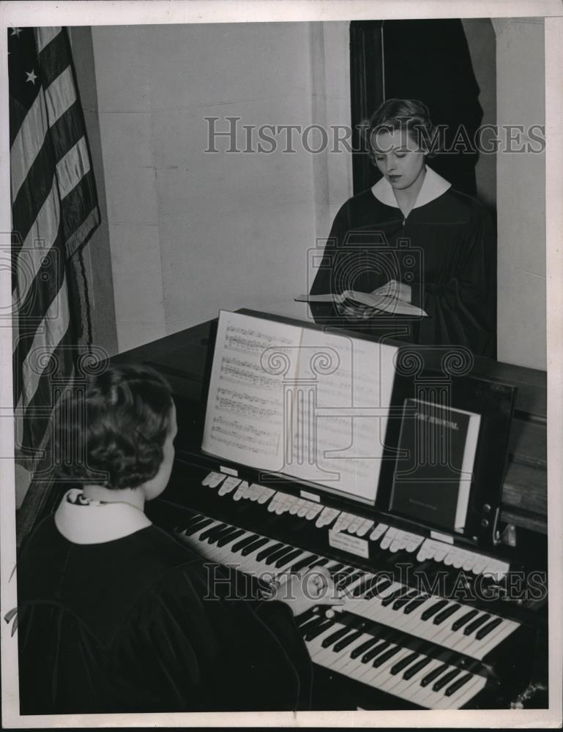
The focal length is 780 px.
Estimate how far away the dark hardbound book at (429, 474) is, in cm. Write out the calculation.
Edges: (443, 405), (425, 523)
Actual size: about 34.1 cm
Size in pixels = sqrt((443 - 425)^2 + (523 - 405)^2) = 119 px
Distance = focal length * actual size / size in pixels = 780 * 34.1 / 119 = 223.5 cm
